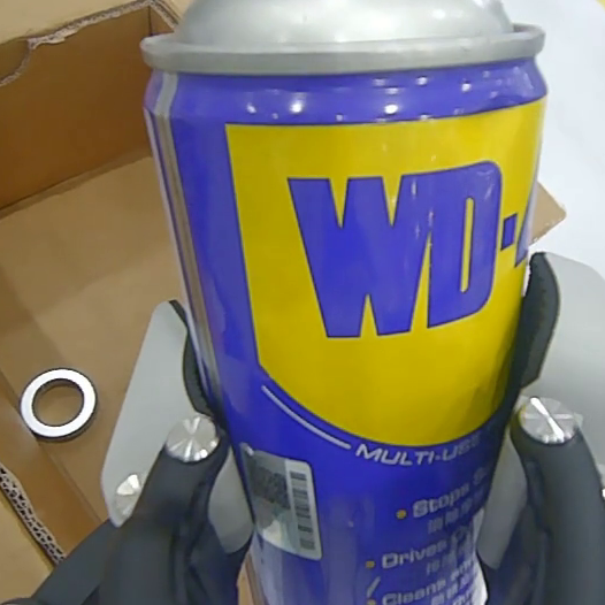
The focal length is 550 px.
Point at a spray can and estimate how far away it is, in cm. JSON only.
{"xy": [345, 105], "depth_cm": 6.7}
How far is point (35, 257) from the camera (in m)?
0.440
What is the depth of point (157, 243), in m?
0.474
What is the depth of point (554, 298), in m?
0.096
